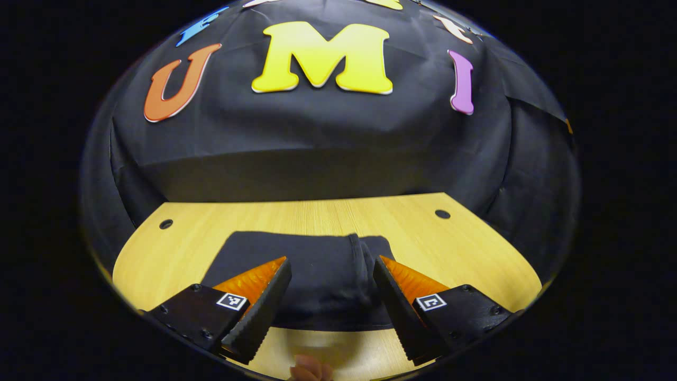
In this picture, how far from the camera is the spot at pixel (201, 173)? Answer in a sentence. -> The spot at pixel (201, 173) appears at a camera distance of 15.4 in.
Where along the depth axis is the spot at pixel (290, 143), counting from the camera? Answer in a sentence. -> Looking through the camera, the spot at pixel (290, 143) is about 15.7 in away.
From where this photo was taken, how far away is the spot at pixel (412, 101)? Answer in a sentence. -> The distance from the camera to the spot at pixel (412, 101) comes out to 14.8 in.
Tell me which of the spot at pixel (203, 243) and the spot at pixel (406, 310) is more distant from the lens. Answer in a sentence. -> Comparing how far the spot at pixel (203, 243) and the spot at pixel (406, 310) are from the camera, the farther is the spot at pixel (203, 243).
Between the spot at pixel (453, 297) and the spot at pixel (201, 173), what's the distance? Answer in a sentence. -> The 3D distance between the spot at pixel (453, 297) and the spot at pixel (201, 173) comes to 23.5 in.
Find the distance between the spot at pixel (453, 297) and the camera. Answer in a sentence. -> The depth of the spot at pixel (453, 297) is 2.4 in.
